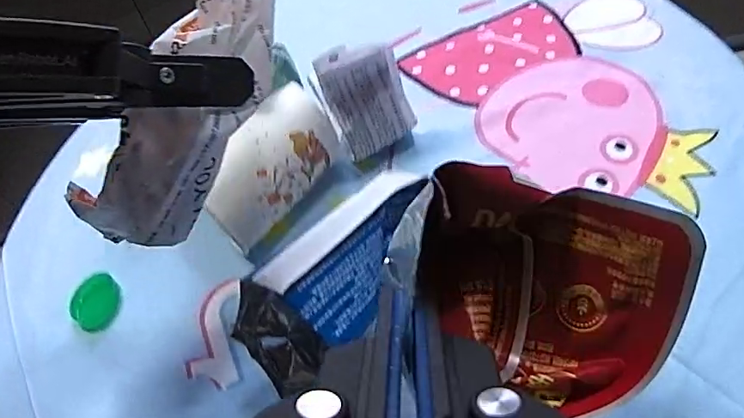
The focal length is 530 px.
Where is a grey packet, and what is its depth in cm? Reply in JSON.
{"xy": [365, 99], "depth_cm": 28.8}
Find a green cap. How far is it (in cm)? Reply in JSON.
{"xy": [95, 300], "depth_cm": 27.2}
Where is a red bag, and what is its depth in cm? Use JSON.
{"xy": [570, 282], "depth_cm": 13.4}
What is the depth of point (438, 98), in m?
0.337
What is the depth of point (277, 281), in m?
0.175
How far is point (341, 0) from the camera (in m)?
0.474
